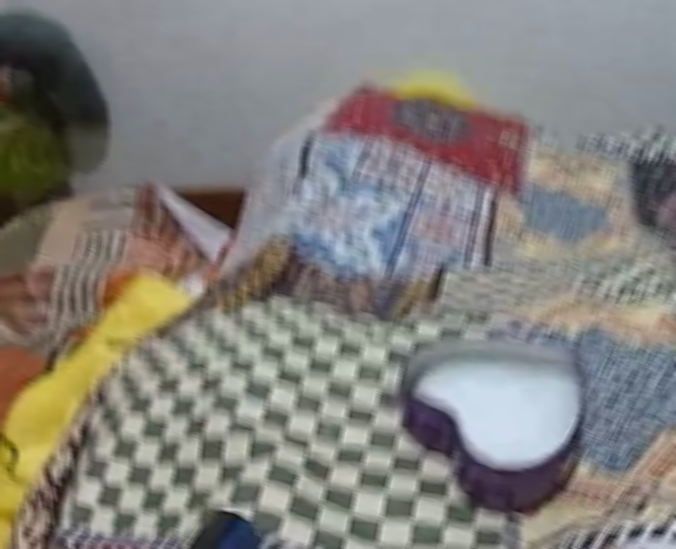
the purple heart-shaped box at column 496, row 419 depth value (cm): 30.0
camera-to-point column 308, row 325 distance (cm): 39.1
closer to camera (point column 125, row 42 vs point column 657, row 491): point column 657, row 491
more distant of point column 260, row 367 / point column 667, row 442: point column 260, row 367
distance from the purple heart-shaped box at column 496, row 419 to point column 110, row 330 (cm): 37.6
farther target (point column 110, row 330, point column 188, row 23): point column 188, row 23
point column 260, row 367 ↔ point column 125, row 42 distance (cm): 148.7
